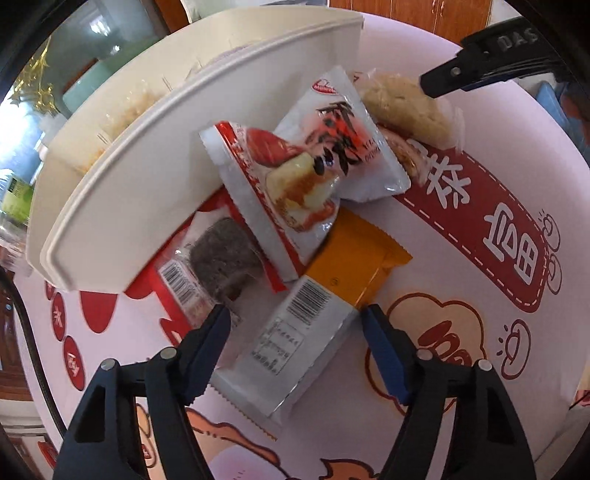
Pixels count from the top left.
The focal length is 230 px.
Operator: What distance separates the white box at (140, 178) from the camera?
Robot: roughly 9.6 centimetres
Operator: Estimate the true distance between the orange-and-silver packet at (313, 325) and the white box at (140, 178).
Robot: roughly 11.7 centimetres
Operator: Estimate the distance between the camera and the orange-and-silver packet at (313, 325).
Robot: roughly 10.4 centimetres
Operator: Camera-to-spot at (395, 298) range?
Robot: roughly 12.1 centimetres
Operator: closer one? the spot at (334, 150) / the spot at (418, 269)
Robot: the spot at (334, 150)
